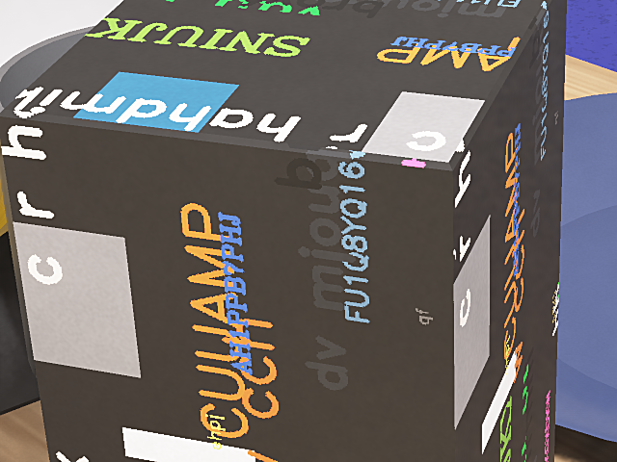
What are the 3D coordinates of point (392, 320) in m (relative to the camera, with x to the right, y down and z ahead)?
(0.012, 0.013, 0.247)

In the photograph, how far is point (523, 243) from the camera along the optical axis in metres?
0.283

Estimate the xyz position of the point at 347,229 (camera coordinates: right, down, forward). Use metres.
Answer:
(0.005, 0.000, 0.242)

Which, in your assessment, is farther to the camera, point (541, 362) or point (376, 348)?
point (541, 362)

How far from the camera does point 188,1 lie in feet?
0.935

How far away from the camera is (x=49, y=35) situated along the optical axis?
713mm

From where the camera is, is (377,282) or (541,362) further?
(541,362)

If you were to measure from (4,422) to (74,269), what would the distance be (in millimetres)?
269

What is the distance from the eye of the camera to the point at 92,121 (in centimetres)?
24.9

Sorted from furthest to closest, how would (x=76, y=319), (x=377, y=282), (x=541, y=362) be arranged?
(x=541, y=362) → (x=76, y=319) → (x=377, y=282)

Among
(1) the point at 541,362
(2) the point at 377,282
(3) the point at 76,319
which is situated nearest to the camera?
(2) the point at 377,282

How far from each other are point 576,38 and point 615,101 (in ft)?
7.138

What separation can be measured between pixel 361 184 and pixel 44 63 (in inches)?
12.27

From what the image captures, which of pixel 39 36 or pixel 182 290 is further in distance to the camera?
pixel 39 36

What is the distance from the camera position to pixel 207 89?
0.840 feet

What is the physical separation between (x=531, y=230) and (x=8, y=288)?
326 mm

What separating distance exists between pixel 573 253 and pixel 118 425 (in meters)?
0.326

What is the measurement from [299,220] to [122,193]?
27 millimetres

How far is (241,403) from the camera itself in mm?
265

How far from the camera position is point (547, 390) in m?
0.323

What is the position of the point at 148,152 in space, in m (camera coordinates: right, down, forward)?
(-0.023, -0.011, 0.247)

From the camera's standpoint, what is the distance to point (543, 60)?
0.918ft

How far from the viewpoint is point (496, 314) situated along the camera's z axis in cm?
27.1
